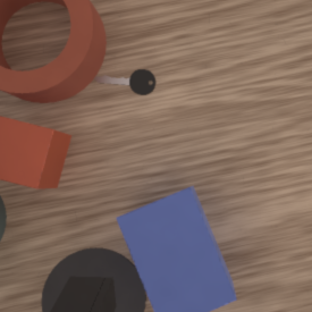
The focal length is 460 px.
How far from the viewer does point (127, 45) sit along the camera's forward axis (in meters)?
0.433

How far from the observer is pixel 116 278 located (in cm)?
41.9

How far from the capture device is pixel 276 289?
0.405 m

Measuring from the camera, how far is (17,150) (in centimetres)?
38.8

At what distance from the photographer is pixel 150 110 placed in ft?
1.401

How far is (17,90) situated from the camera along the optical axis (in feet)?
1.285

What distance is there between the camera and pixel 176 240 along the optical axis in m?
0.352

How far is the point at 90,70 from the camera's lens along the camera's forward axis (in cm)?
41.5

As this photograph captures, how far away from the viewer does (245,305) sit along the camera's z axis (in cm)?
40.8
